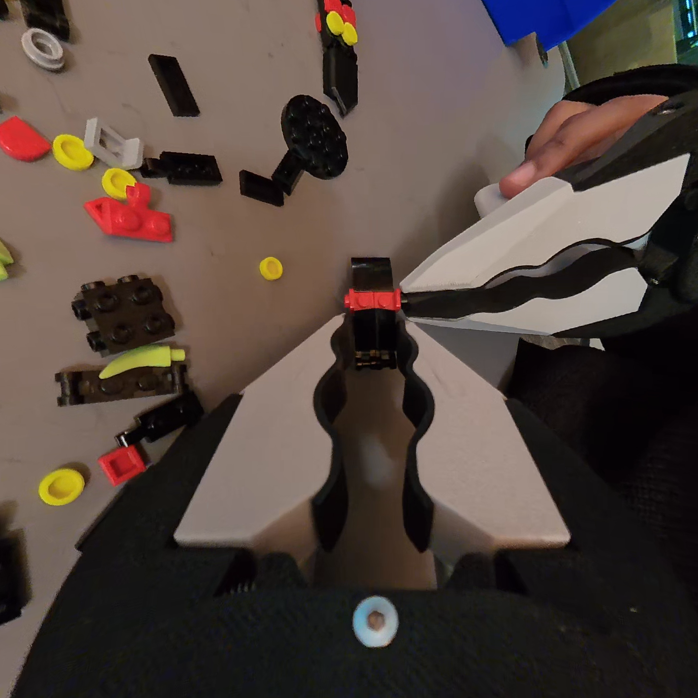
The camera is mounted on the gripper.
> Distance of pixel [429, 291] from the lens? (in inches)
5.7 inches.
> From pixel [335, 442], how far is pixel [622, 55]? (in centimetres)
498.8 centimetres.
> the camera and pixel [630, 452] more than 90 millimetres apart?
Yes.
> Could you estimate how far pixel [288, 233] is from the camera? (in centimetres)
15.0 centimetres.
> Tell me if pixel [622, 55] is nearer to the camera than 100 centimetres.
No.
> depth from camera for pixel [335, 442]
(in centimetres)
8.2 centimetres.
